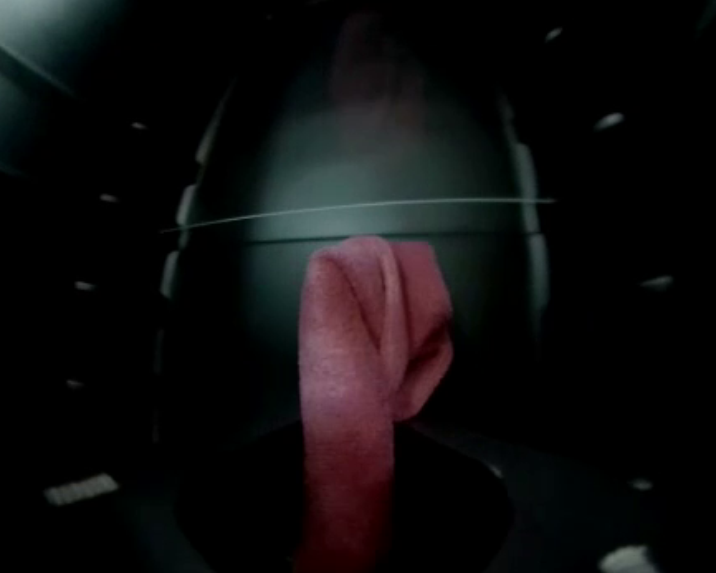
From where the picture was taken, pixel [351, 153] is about 0.16m away.
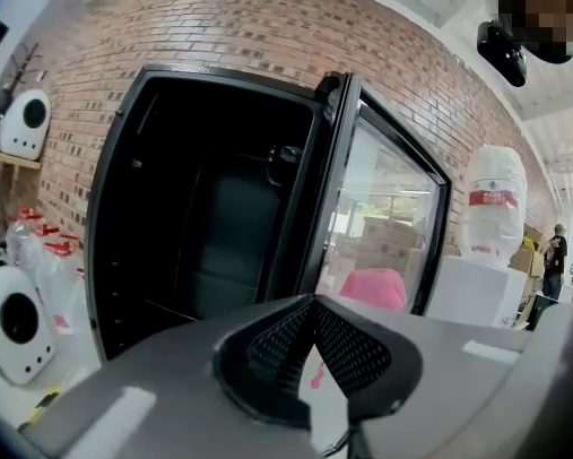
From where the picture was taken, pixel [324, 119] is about 0.20m away.
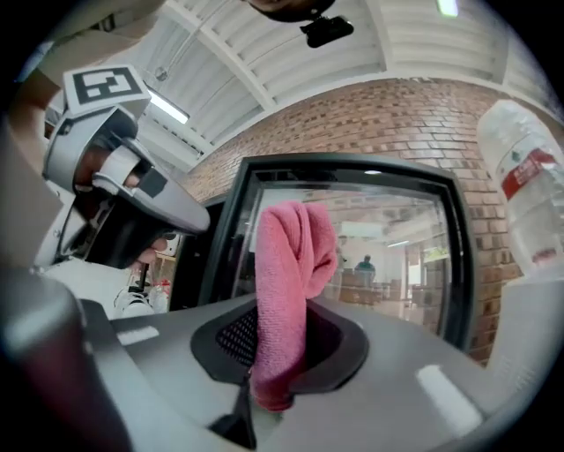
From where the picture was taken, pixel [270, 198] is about 0.20m away.
